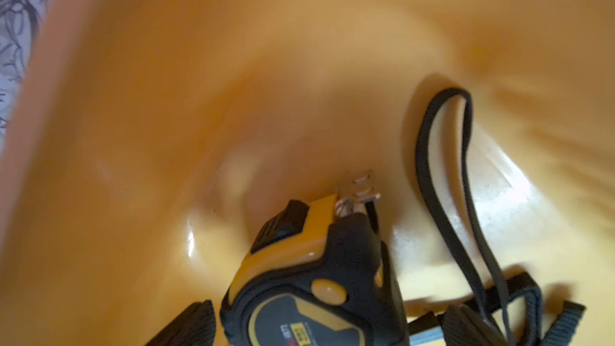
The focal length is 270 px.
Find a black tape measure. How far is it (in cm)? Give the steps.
Position in the image: (315, 320)
Edges: (220, 311), (392, 272)
Apparent size = sqrt((392 - 220)^2 + (311 - 272)^2) = 176 px
Actual size: about 5.6 cm
Depth = focal length * actual size / apparent size = 270 * 5.6 / 176 = 8.6 cm
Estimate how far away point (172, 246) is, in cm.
11.6
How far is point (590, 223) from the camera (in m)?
0.097
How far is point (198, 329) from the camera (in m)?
0.088
